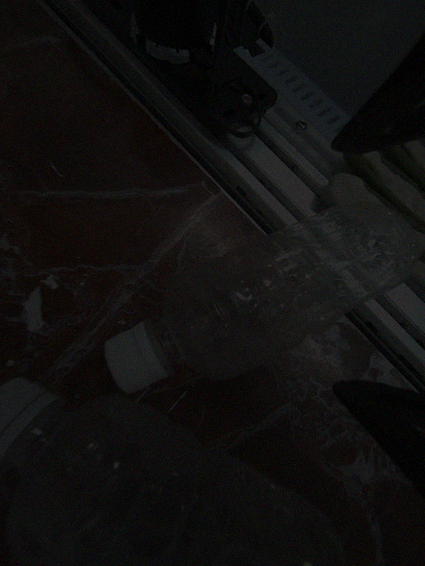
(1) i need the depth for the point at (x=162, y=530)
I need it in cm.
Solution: 9.1 cm.
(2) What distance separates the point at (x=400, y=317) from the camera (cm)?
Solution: 18.9 cm.
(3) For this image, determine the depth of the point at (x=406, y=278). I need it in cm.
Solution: 13.0 cm.
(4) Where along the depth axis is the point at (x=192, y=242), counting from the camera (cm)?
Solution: 17.6 cm.
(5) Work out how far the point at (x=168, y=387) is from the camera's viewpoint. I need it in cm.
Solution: 15.5 cm.
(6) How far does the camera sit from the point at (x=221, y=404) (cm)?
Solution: 15.7 cm.
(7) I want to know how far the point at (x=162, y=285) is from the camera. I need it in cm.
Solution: 16.7 cm.
